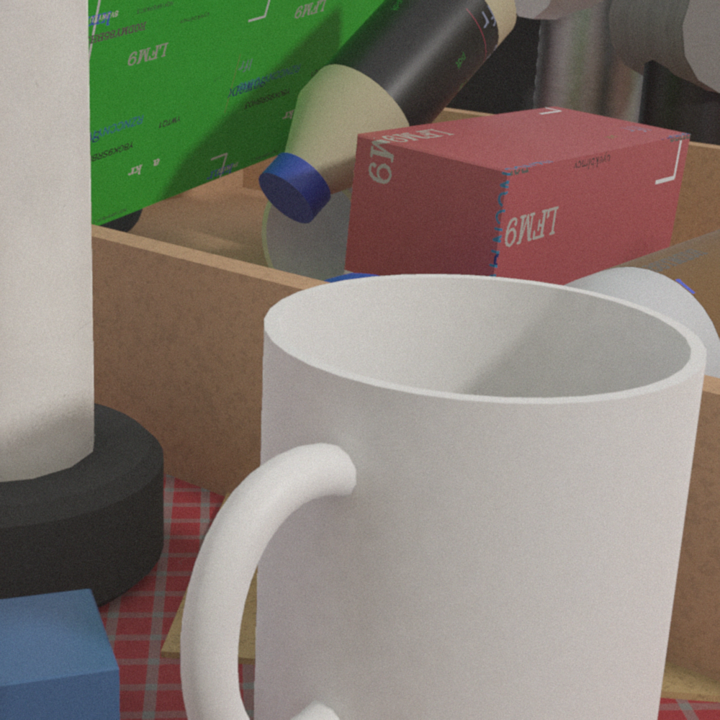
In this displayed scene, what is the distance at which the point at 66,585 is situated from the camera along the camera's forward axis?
13.19 inches

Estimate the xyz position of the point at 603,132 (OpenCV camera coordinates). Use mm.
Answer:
(108, -101, 578)

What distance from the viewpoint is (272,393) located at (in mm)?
257

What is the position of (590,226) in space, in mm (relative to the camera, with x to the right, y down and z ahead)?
(95, -55, 541)

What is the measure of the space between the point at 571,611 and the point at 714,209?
0.506 meters

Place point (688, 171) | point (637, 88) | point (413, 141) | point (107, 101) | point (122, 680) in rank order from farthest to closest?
1. point (637, 88)
2. point (688, 171)
3. point (107, 101)
4. point (413, 141)
5. point (122, 680)

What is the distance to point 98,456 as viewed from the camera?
0.358 m

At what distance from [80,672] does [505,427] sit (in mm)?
108

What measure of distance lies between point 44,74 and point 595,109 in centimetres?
66.9

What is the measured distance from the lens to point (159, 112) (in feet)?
1.965

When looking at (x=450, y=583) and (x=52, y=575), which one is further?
(x=52, y=575)

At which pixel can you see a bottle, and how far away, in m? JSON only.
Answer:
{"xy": [380, 91], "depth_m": 0.566}

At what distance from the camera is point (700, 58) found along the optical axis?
788mm

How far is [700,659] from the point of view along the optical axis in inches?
12.91

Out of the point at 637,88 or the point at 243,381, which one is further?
the point at 637,88

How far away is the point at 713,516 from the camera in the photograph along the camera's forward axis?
317 millimetres

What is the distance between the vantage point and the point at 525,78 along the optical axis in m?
1.073

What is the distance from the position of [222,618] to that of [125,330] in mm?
227
